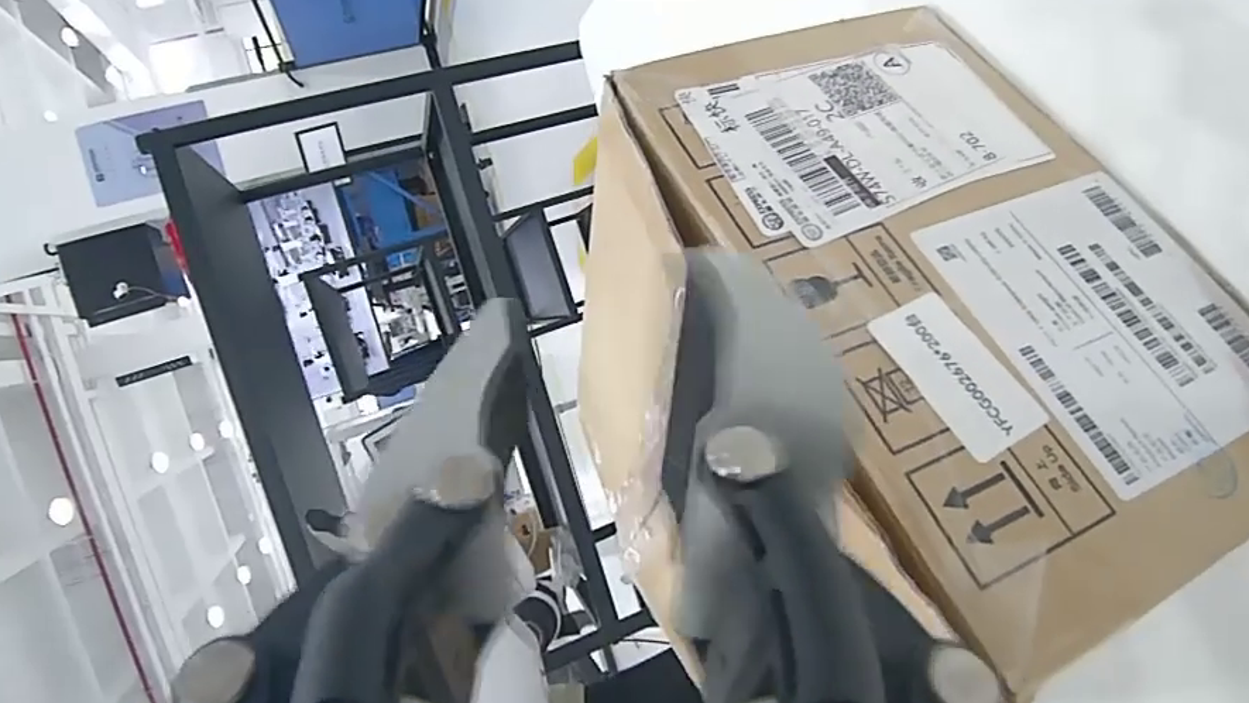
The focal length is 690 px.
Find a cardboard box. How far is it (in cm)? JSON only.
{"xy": [1074, 417], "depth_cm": 20.0}
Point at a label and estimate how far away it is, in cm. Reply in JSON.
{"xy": [1112, 323], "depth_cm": 21.9}
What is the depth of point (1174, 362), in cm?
21.3
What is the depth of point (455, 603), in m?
0.08
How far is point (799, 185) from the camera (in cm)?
23.9
